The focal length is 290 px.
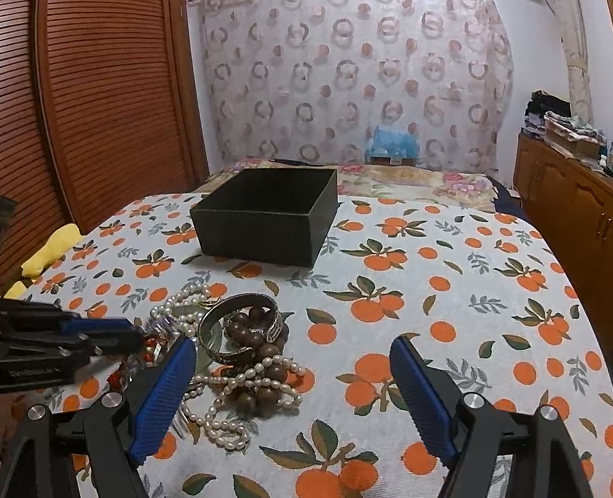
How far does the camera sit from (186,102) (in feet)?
4.114

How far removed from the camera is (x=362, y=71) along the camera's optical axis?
1759mm

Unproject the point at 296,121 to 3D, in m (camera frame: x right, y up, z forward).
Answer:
(-0.067, 0.967, 2.057)

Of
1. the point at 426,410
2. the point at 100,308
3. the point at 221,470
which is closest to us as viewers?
the point at 426,410

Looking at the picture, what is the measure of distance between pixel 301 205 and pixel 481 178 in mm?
1276

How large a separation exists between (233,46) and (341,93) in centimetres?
92.4

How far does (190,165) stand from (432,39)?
178.9 cm

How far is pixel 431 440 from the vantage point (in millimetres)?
65

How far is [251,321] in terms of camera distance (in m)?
0.215

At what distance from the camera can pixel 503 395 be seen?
14.5 cm

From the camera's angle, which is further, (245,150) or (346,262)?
(245,150)

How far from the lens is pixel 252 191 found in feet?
1.265

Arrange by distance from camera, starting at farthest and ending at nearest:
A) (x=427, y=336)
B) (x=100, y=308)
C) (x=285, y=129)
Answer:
(x=285, y=129) → (x=100, y=308) → (x=427, y=336)

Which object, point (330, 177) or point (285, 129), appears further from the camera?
point (285, 129)

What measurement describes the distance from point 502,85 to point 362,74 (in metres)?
1.027

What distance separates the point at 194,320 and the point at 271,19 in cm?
227.5

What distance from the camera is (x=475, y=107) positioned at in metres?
1.616

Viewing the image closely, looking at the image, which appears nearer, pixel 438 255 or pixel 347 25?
pixel 438 255

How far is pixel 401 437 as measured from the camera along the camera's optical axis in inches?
5.39

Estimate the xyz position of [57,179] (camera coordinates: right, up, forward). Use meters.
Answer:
(-0.807, 0.245, 0.674)

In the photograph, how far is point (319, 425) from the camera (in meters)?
0.150

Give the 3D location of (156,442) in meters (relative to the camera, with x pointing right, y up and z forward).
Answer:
(-0.043, -0.055, 0.062)

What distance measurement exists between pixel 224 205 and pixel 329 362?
0.231m
